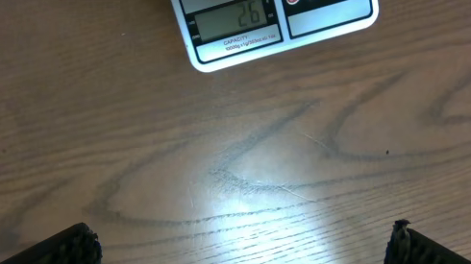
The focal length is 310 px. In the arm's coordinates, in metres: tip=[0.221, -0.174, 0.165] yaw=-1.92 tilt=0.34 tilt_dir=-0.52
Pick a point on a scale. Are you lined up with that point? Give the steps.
Scale: pixel (257, 11)
Where the gripper would land: (231, 150)
Error right in the image ~ 0.018 m
Error up in the image ~ 0.110 m
Image right, in the arm's axes = (cos(yaw), sin(yaw)) = (cos(-1.92), sin(-1.92)) = (-0.342, -0.940)
Image up, in the arm's axes = (-sin(yaw), cos(yaw)) = (0.940, -0.342)
Move = error right * image right + error up * image up = 0.018 * (-0.342, -0.940) + 0.110 * (0.940, -0.342) = (0.097, -0.055) m
Goal = tip + move = (0.221, -0.174) + (0.097, -0.055) = (0.318, -0.229) m
Length of the move = sqrt(0.097**2 + (-0.055)**2) = 0.112 m
Lined up (within 0.02 m)? 0.112 >= 0.02, so no
